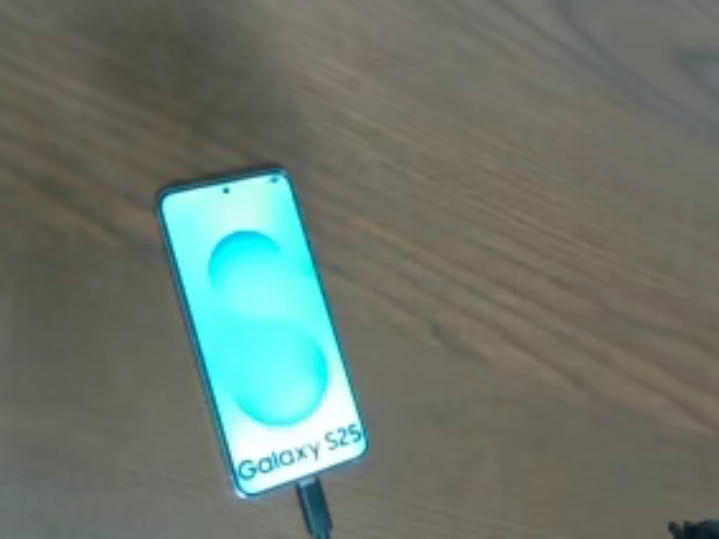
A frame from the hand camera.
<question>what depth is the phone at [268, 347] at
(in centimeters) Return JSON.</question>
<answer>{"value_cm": 38.7}</answer>
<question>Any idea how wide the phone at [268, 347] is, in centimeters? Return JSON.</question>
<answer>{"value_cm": 6.8}</answer>
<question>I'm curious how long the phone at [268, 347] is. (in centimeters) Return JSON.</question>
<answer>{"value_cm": 14.6}</answer>
